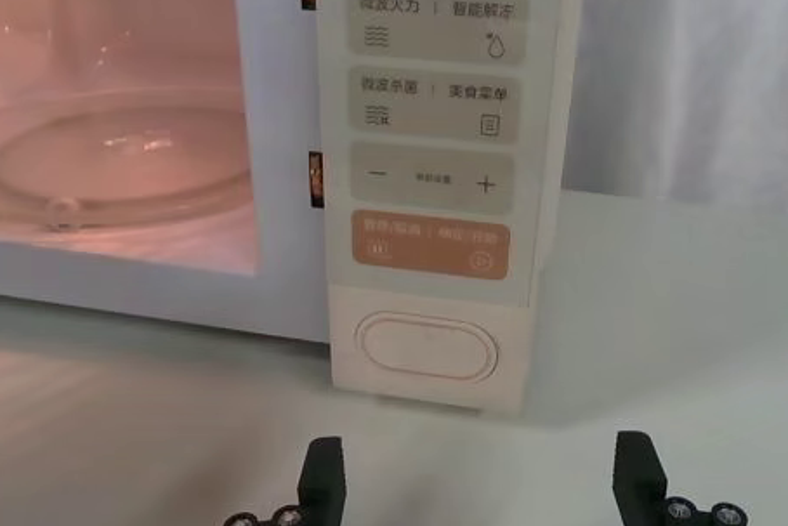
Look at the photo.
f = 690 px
the cream pill-shaped button major axis length = 2.3 in
the cream pill-shaped button range from camera = 10.8 in
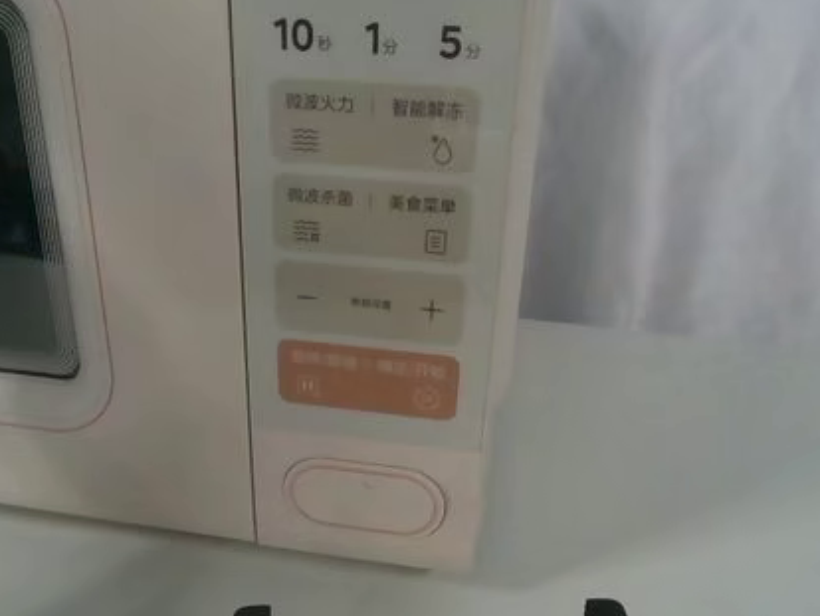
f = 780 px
the cream pill-shaped button at pixel column 355, row 496 range from camera = 10.8 in
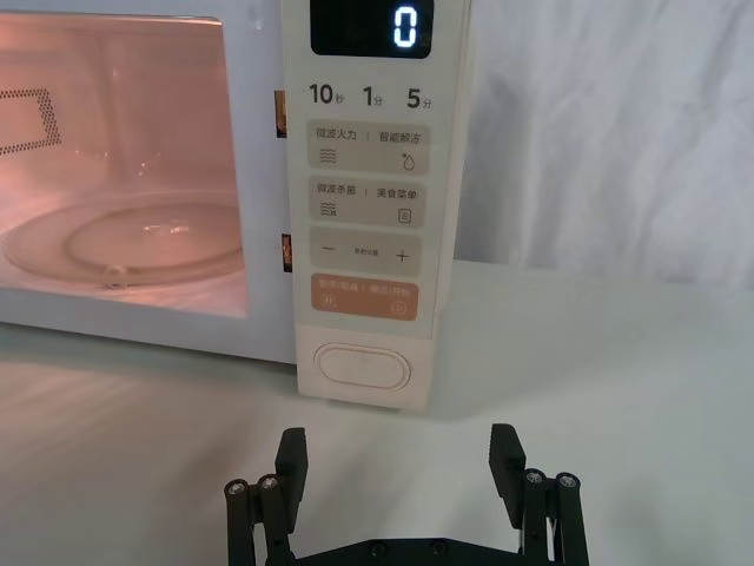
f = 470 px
the cream pill-shaped button range from camera = 10.8 in
